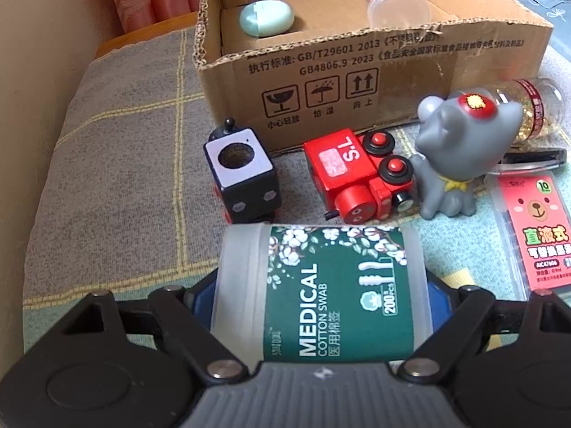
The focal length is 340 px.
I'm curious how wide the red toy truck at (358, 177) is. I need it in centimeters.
5.0 centimetres
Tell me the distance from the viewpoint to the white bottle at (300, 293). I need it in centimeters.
11.6 centimetres
